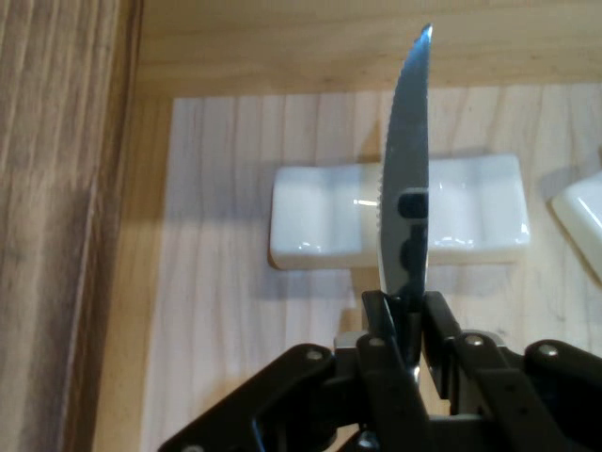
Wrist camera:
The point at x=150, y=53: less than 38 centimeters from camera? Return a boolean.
true
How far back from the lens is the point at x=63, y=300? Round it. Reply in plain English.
Around 15 centimeters.
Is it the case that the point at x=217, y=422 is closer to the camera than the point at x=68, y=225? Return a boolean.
true
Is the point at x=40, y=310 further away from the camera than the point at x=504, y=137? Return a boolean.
false
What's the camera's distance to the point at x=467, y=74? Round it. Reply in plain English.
Somewhere near 26 centimeters.
